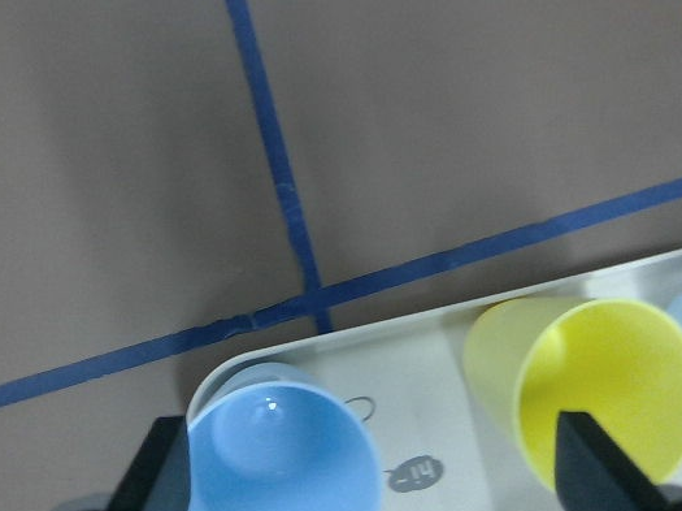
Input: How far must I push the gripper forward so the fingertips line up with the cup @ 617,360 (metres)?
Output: 0.097
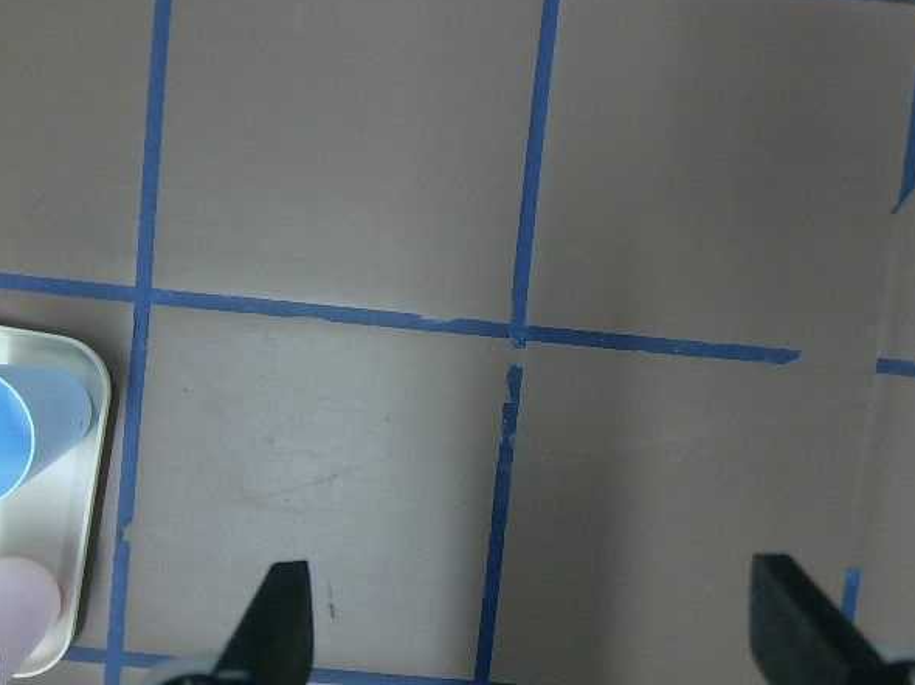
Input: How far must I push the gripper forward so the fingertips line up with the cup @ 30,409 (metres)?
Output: 0.213
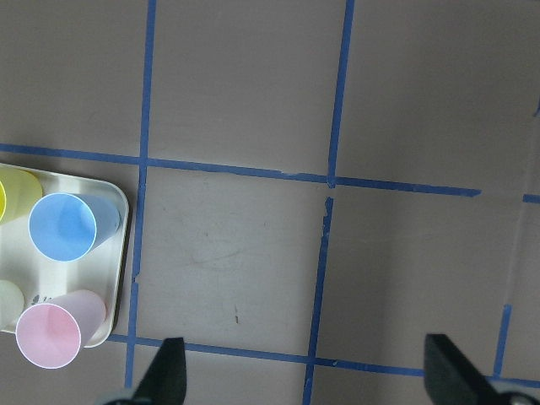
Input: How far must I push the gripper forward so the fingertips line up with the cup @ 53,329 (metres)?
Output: 0.303
